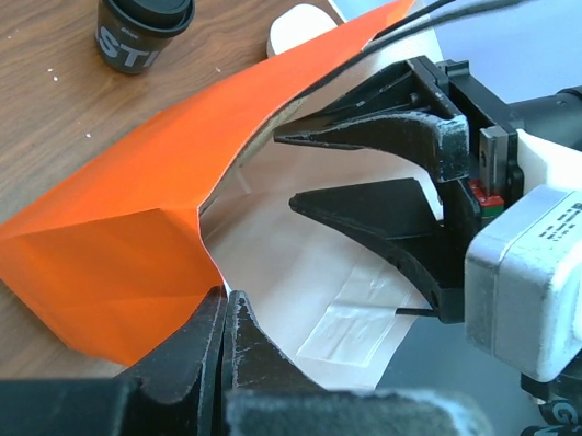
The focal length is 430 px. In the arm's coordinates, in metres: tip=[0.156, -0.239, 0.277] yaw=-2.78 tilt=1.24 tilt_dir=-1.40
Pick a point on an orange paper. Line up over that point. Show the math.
Orange paper: pixel (105, 256)
Spot straight below the gripper: (94, 347)
Gap right in the picture ≈ -0.032 m (measured parallel to the ground, though from here the point appears right of the landing spot)
Gap up in the picture ≈ 0.025 m
Picture right, in the arm's axes = (cos(yaw), sin(yaw)) = (cos(-2.78), sin(-2.78)) = (-0.935, -0.354)
Picture up, in the arm's axes = (-sin(yaw), cos(yaw)) = (0.354, -0.935)
Move = gap right × picture right + gap up × picture up = -0.032 × (-0.935, -0.354) + 0.025 × (0.354, -0.935) = (0.039, -0.012) m
New position = tip + move = (0.156, -0.239) + (0.039, -0.012) = (0.195, -0.251) m
Distance to move = √(0.039² + (-0.012)²) = 0.041 m
Already lined up (within 0.02 m)? 0.041 ≥ 0.02, so no
